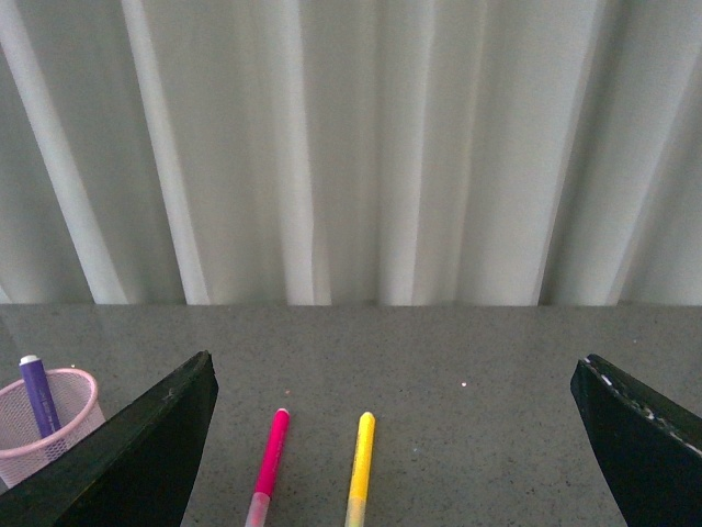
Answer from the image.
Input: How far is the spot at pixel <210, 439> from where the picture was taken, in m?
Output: 0.434 m.
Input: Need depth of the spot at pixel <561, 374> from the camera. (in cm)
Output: 50.9 cm.
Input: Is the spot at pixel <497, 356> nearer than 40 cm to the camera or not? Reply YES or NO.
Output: NO.
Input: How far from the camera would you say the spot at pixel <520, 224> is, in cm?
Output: 58.0 cm.
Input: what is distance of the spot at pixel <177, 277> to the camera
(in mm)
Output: 686 mm.
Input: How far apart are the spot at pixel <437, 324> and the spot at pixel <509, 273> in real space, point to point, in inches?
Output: 5.1 in.
